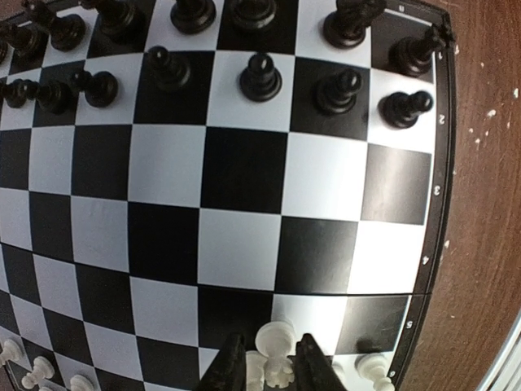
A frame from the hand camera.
- range to the white pawn located at (371, 368) from gripper tips: 5.5 cm.
- horizontal and vertical end effector correction for the black chessmen located at (66, 30): Left: 9.3 cm, then up: 12.4 cm.
- the white chessman located at (275, 340) from gripper fingertips: 0.3 cm.
